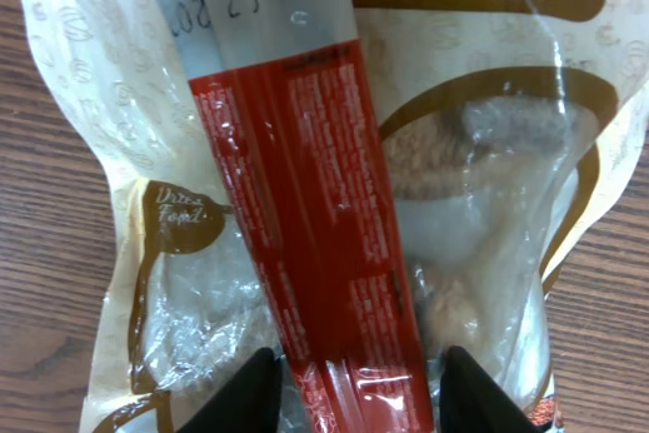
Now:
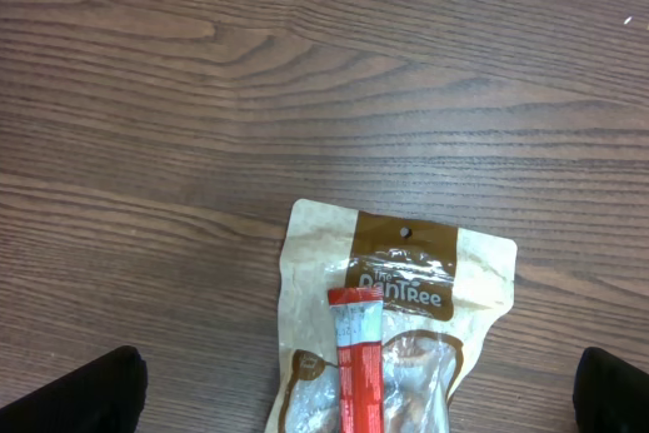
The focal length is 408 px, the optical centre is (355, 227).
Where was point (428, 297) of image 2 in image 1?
out of view
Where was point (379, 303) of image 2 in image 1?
out of view
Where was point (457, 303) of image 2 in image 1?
out of view
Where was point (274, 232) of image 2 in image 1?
out of view
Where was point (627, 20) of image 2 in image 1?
out of view
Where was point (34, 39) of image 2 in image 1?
out of view
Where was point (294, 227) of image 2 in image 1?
out of view
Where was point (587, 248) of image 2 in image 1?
out of view
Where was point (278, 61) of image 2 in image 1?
out of view
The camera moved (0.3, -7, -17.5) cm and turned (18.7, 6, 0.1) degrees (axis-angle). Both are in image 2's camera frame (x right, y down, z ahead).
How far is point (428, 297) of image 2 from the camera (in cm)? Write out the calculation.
Match in image 1: out of view, so can't triangulate
Depth by eye ≈ 25.6 cm
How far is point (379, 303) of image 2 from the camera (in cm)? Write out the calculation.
Match in image 1: out of view, so can't triangulate
Depth by eye ≈ 24.9 cm
